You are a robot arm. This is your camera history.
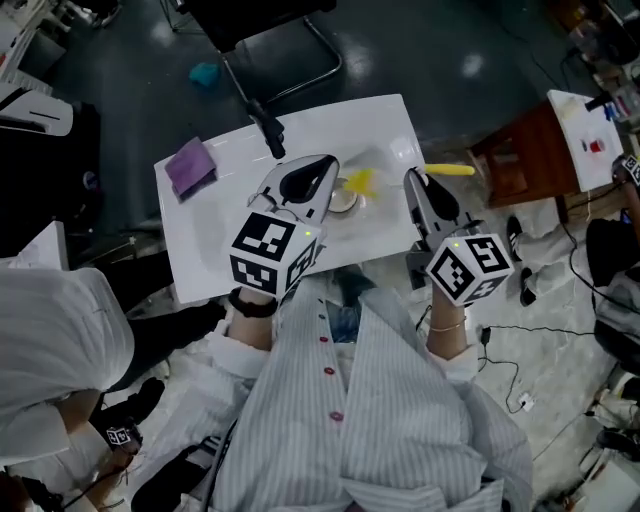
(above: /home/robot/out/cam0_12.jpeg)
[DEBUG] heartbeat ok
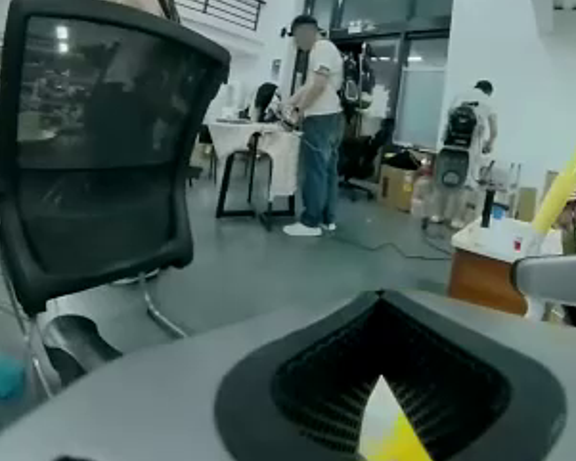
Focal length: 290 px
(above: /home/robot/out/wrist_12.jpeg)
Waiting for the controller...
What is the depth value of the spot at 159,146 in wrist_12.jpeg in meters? 0.71 m
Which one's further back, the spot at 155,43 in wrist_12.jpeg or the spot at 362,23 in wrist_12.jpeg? the spot at 362,23 in wrist_12.jpeg
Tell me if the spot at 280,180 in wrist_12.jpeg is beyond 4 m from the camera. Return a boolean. false
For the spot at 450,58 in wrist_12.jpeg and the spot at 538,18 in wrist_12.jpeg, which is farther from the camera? the spot at 450,58 in wrist_12.jpeg
